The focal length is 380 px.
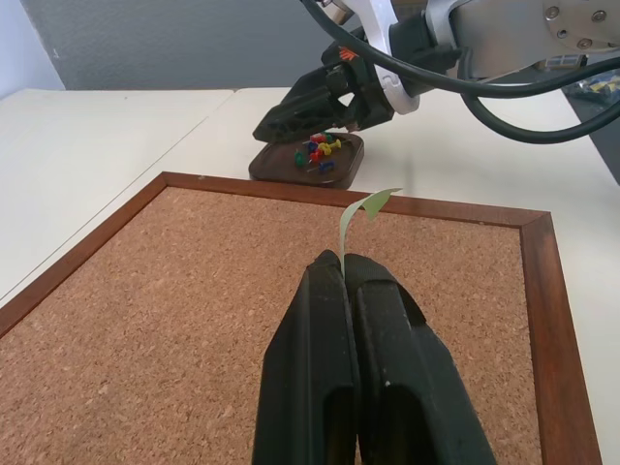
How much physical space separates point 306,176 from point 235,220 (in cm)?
6.9

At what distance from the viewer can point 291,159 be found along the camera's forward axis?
1.061 ft

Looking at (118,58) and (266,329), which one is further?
(118,58)

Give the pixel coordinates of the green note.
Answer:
(374,202)

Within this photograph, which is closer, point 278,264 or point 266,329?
point 266,329

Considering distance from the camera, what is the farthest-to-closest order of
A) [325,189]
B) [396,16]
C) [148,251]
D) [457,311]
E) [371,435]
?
1. [325,189]
2. [148,251]
3. [396,16]
4. [457,311]
5. [371,435]

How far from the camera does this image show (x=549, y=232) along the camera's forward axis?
22.0cm

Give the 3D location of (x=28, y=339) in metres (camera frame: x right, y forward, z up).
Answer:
(-0.149, 0.200, -0.056)

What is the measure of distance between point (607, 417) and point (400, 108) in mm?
187

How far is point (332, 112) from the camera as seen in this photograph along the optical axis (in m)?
0.265

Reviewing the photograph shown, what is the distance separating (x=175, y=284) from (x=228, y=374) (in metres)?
0.073

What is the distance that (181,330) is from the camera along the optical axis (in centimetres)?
19.5

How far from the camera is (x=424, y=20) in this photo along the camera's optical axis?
207 mm

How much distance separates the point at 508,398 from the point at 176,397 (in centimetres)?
13.8

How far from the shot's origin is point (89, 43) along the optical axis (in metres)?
0.681

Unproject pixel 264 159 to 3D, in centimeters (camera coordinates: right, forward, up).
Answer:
(-3.8, 32.9, 6.6)

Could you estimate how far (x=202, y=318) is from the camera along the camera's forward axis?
7.87 inches

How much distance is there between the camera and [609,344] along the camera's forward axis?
0.548 ft
